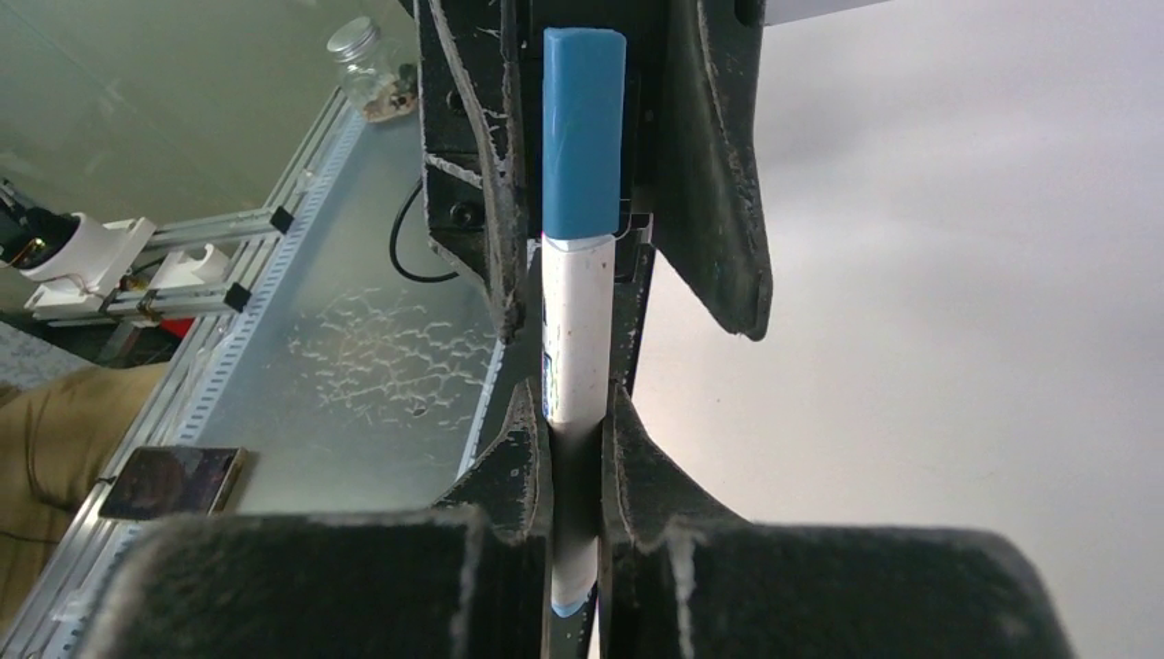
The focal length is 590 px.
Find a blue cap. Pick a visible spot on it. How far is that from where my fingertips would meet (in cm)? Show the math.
Where the fingertips would meet: at (580, 397), depth ≈ 14.9 cm
Blue cap: at (584, 83), depth ≈ 8.2 cm
Ahead = object depth − fingertip depth = 8.2 − 14.9 = -6.7 cm
Right of the fingertips ≈ 0.1 cm
Down from the fingertips ≈ -5.1 cm
Straight-line distance = √(ahead² + right² + down²) = √((-6.7)² + 0.1² + (-5.1)²) = 8.4 cm
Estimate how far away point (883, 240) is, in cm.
45.1
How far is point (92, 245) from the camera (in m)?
0.802
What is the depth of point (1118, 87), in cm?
44.9
